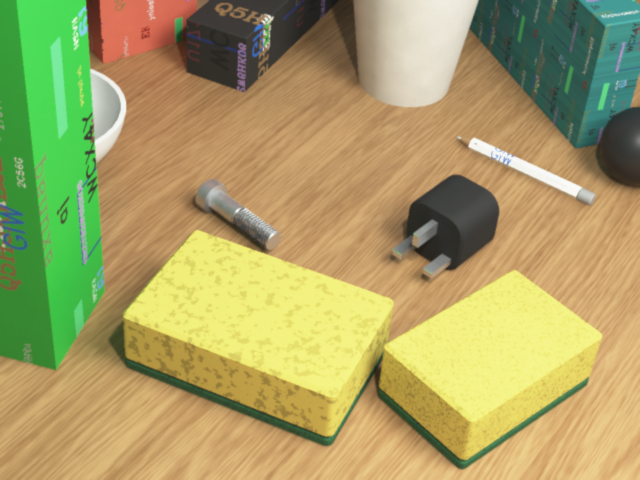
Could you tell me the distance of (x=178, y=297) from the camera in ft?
2.00

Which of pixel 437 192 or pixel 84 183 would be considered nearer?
pixel 84 183

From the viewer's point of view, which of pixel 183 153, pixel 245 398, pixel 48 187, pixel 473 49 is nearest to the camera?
pixel 48 187

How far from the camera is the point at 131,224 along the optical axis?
70.9cm

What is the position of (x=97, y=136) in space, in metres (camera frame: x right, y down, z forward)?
(-0.136, -0.063, 0.754)

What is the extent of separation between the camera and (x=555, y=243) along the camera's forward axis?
2.363ft

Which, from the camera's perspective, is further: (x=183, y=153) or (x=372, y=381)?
(x=183, y=153)

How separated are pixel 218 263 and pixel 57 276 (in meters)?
0.08

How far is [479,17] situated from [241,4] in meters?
0.17

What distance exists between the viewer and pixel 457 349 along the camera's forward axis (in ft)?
1.96

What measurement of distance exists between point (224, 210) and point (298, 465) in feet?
0.58

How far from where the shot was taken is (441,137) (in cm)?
79.3

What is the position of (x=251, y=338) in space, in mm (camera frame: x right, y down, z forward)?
(-33, 47, 593)

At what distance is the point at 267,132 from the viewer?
2.575ft

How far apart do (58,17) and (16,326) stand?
16.4 cm

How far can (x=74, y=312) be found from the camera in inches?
24.63

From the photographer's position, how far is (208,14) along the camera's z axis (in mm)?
808
